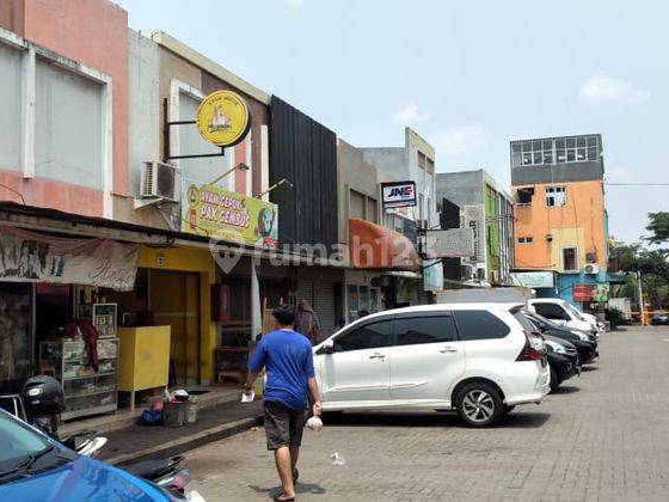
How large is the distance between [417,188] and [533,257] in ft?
99.5

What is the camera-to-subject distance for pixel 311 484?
7439mm

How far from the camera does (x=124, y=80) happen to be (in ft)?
38.7

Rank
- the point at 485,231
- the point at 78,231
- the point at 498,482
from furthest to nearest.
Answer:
the point at 485,231 > the point at 78,231 > the point at 498,482

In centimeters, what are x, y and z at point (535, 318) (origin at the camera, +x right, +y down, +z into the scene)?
(485, 163, 1785)

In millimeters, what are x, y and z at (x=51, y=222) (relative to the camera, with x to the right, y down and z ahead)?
(-3217, -320, 8339)

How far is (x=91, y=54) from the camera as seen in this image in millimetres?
11106

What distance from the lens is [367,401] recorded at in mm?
11197

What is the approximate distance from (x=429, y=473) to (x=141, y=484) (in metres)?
4.93

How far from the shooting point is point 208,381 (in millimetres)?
14532

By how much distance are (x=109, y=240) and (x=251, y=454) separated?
11.7 ft

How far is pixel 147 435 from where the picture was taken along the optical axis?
32.5 ft

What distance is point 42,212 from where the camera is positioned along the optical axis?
25.5ft

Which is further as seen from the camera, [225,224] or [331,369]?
[225,224]

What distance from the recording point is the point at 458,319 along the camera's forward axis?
36.3ft

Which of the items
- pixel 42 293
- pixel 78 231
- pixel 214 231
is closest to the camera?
pixel 78 231

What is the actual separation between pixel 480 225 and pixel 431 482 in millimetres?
37212

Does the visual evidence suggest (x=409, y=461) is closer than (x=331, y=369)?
Yes

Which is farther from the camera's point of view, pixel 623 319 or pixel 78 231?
pixel 623 319

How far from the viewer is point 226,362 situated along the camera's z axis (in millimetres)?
14623

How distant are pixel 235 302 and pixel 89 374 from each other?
5551 mm

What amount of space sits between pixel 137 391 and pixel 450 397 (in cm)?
492

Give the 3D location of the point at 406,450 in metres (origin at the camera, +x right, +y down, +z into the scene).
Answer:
(0.90, 2.47, 9.17)
